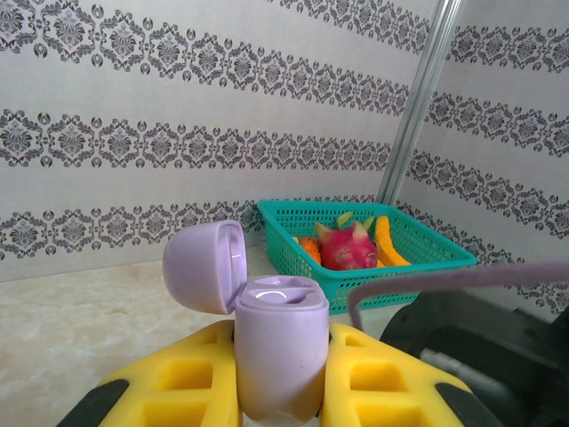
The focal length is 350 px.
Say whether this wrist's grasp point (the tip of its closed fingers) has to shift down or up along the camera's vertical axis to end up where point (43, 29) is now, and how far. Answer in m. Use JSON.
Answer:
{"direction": "up", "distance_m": 0.250}

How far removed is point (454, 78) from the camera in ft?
2.46

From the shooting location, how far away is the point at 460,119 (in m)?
0.75

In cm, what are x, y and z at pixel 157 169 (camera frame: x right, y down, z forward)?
(-18.9, -7.3, 54.6)

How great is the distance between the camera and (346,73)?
679mm

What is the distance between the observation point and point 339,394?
0.06 metres

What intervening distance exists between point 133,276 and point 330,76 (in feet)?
1.63

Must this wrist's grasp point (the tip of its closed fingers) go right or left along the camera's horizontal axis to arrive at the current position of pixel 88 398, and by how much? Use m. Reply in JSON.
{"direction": "left", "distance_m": 0.033}

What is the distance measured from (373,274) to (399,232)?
0.29 meters

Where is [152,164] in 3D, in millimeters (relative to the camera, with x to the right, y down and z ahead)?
(-194, -80, 537)

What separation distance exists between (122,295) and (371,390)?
509 mm

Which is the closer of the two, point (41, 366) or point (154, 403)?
point (154, 403)

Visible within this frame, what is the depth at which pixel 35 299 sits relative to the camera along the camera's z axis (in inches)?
18.35

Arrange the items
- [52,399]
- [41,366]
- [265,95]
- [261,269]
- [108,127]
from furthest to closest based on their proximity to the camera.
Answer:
[261,269] → [265,95] → [108,127] → [41,366] → [52,399]

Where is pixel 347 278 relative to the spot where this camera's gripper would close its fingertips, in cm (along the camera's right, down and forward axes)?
(9.8, 5.5, 40.9)

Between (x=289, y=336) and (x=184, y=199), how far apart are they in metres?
0.55

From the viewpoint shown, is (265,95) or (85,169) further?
(265,95)

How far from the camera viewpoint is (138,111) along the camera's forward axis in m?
0.49

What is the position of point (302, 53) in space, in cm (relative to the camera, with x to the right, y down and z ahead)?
(4.2, -28.3, 60.7)

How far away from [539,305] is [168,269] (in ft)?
2.59

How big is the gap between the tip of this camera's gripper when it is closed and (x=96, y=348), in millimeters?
406

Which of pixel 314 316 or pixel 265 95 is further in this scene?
pixel 265 95

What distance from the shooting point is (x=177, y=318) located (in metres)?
0.49

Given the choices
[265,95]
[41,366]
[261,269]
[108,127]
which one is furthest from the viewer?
[261,269]

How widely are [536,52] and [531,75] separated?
0.04 meters

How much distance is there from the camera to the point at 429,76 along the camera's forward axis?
77.6 centimetres

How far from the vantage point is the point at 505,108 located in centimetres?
67.4
